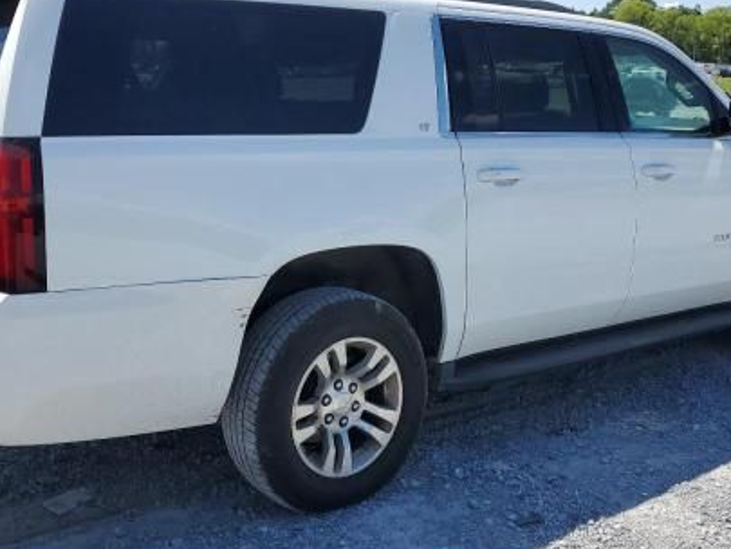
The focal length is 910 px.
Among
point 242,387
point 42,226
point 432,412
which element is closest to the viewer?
point 42,226

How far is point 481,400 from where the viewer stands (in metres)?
4.82

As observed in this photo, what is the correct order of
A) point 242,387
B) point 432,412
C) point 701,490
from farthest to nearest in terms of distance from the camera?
point 432,412 → point 701,490 → point 242,387

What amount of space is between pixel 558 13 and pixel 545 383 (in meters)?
2.02

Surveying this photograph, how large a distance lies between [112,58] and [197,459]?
1857 mm

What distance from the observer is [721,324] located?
5.25m

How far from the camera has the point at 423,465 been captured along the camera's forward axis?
404 cm

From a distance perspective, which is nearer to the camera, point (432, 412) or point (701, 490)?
point (701, 490)

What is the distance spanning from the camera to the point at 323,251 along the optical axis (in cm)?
345

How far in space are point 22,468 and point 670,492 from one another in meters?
2.74

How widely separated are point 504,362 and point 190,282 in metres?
1.67

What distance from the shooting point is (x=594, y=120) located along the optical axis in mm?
4433

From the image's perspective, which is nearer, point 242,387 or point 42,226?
point 42,226

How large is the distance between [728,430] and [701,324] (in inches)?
28.3

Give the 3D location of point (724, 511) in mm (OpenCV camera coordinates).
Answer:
(1440, 951, 3708)

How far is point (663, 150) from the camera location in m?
4.63

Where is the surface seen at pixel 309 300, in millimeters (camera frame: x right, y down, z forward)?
(-210, 97, 3403)

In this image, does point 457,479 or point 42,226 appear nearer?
point 42,226

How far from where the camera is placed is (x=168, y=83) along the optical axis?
3082 mm

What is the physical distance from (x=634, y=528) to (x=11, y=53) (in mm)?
2823

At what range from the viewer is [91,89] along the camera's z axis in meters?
2.91

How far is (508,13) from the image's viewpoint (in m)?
4.18

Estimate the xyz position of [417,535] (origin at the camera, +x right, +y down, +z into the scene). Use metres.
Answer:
(0.19, 0.97, 3.43)
